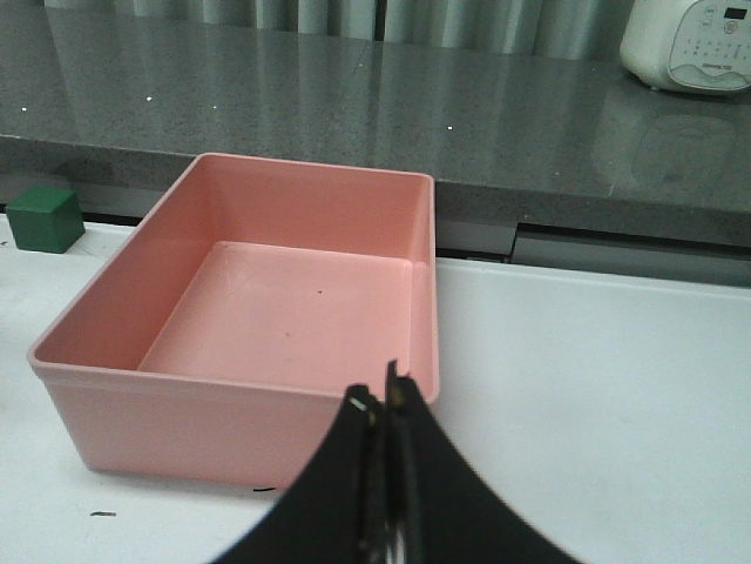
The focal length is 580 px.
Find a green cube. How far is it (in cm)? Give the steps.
Location: (45, 220)
Edges: (36, 186), (53, 251)
Apparent span = √((53 − 36)² + (251 − 186)²) = 67 px
Actual span ≈ 7.1 cm
Distance = focal length × actual span ÷ apparent span = 580 × 7.1 ÷ 67 = 61.5 cm
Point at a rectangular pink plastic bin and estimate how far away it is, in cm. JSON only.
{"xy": [272, 282], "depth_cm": 57.6}
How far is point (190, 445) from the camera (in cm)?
36.4
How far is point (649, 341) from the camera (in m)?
0.548
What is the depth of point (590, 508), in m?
0.393
